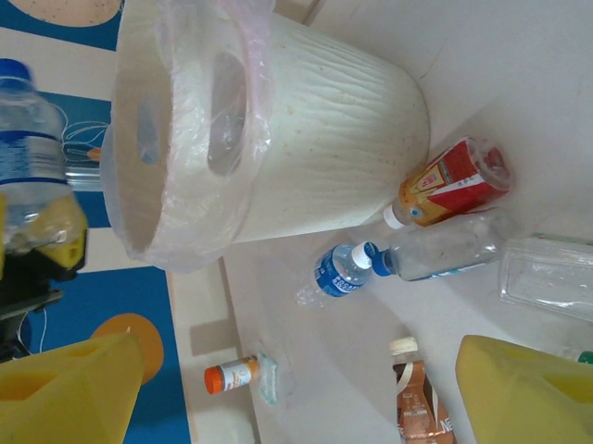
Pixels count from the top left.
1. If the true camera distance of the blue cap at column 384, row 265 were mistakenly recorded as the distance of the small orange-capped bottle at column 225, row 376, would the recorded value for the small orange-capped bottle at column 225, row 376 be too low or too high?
too low
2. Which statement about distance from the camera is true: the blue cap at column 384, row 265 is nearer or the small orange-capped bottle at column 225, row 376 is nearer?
the blue cap is nearer
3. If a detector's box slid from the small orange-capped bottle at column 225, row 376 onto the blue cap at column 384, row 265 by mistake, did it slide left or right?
right
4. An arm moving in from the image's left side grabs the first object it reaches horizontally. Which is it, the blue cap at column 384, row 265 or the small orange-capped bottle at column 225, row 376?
the small orange-capped bottle
